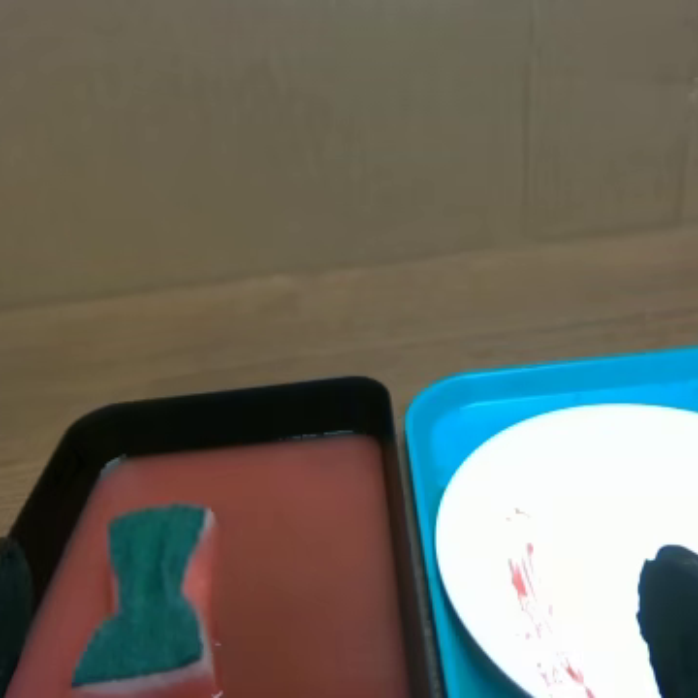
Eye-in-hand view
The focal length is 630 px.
Query: If the robot turned its wrist camera as little as possible so that the sponge at (x=148, y=658) ended up dead centre, would it turn right or left?
Result: Left
Query: With x growing to the right, is centre_x minus the plate at (x=603, y=481)'s x less than zero?
Result: Yes
